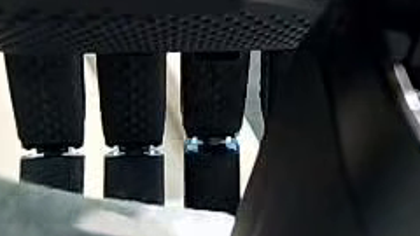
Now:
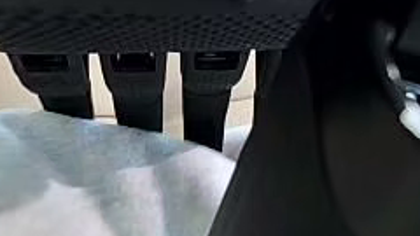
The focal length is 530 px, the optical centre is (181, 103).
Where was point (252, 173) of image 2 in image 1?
on the gripper
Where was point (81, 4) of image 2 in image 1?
on the gripper
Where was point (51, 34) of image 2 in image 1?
on the gripper
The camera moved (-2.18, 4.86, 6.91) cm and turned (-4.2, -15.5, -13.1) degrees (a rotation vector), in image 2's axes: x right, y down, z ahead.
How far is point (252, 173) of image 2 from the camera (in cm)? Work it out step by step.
Match in image 1: it moves with the camera, so can't triangulate
Depth by eye ≈ 8.1 cm
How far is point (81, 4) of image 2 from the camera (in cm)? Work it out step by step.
Match in image 1: it moves with the camera, so can't triangulate
Depth by eye ≈ 7.3 cm
